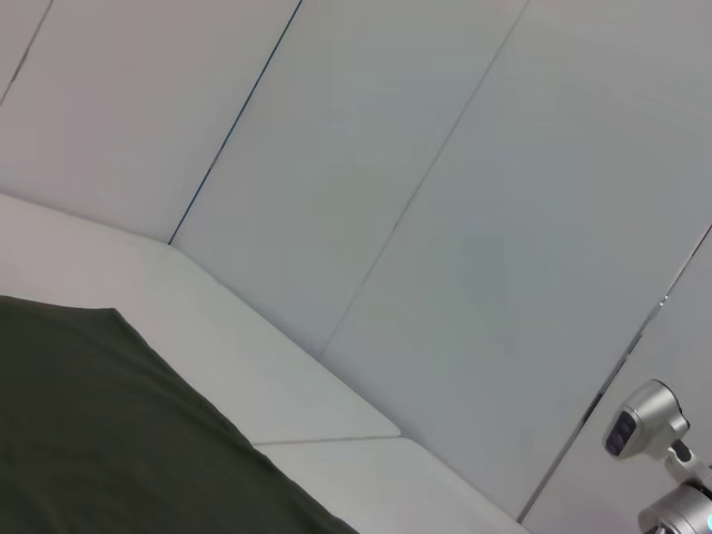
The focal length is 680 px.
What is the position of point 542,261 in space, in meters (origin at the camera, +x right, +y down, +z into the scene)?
(0.263, -0.013, 0.923)

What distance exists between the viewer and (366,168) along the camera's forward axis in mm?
1074

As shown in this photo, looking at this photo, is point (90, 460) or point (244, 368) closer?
point (90, 460)

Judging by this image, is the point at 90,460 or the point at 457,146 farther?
the point at 457,146

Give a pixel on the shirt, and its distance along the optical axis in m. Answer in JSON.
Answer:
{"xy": [100, 434], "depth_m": 0.523}

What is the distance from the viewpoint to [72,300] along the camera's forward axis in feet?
2.451

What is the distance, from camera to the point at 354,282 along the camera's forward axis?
1.062m

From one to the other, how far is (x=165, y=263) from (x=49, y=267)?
12.03 inches

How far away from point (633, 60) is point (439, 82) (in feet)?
0.887

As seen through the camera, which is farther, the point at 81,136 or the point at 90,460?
the point at 81,136

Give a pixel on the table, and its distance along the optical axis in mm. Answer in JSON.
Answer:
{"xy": [223, 334], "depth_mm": 924}

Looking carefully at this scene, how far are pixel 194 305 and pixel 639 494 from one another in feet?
2.065

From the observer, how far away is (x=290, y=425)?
0.758m

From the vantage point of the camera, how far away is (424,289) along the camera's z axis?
1003 mm

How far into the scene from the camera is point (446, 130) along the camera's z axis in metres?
1.016

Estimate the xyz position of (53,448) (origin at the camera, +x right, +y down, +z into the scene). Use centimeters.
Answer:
(-20.4, 12.3, 47.4)

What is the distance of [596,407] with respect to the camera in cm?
85.8

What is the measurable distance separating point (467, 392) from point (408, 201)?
0.975 ft

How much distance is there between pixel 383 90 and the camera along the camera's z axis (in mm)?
1076

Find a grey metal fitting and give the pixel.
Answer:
(640, 423)
